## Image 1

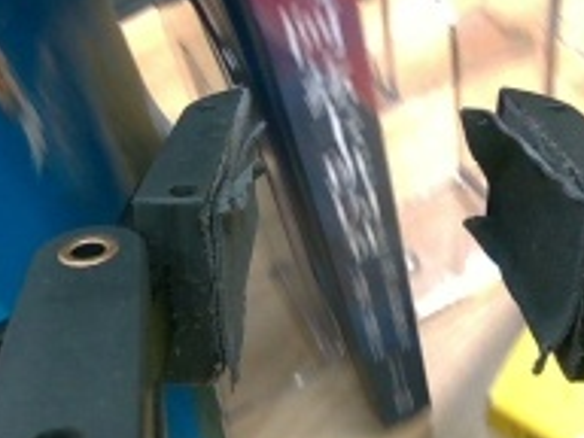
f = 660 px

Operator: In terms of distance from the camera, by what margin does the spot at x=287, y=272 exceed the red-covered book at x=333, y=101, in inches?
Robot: 5.3 in
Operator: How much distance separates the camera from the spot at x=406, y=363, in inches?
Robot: 7.0 in
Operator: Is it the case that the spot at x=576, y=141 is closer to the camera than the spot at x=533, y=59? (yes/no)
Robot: yes
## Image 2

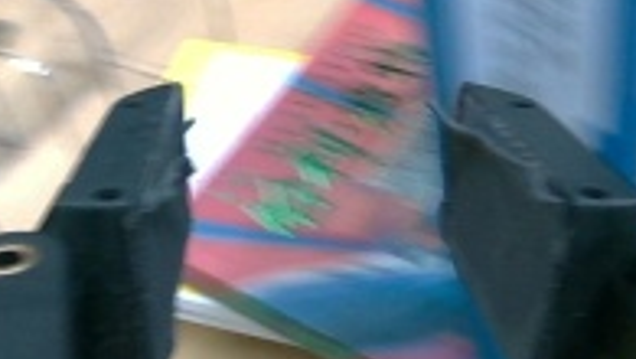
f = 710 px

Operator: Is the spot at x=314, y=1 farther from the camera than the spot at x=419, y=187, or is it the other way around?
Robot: the spot at x=314, y=1
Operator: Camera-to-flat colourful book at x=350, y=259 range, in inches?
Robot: 9.3 in
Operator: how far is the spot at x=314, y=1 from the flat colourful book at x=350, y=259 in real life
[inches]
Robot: 11.4 in
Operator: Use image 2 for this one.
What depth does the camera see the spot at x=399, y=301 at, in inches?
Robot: 8.7 in
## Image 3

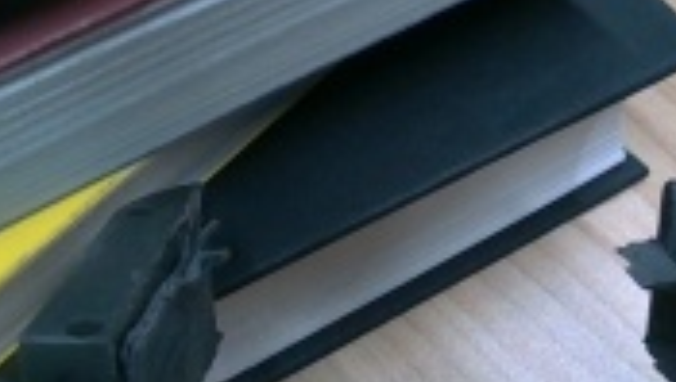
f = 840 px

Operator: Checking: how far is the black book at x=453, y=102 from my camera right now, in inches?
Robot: 5.1 in
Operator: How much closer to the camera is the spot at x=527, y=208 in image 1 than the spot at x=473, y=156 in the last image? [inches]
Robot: 1.1 in
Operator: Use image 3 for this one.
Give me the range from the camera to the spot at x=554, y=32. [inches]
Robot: 5.4 in
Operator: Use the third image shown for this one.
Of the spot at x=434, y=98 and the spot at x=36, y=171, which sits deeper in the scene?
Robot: the spot at x=434, y=98
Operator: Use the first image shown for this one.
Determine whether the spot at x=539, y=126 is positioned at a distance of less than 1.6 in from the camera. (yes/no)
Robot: no
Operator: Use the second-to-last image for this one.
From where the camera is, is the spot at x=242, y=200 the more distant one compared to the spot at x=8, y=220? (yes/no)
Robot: no
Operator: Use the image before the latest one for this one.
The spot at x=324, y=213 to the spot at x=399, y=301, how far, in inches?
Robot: 1.8 in
